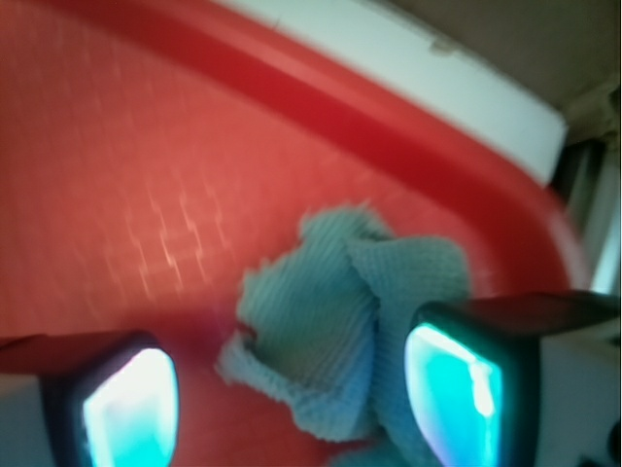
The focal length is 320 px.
Operator: Let me know the depth of the spot at [243, 15]. (in millimeters)
Robot: 80
Operator: Is the spot at [456, 103] or is the spot at [53, 232] the farther one from the camera?
Robot: spot at [456, 103]
Operator: Can you estimate how far the spot at [243, 15] is from the spot at [476, 71]? (in millimeters)
Robot: 88
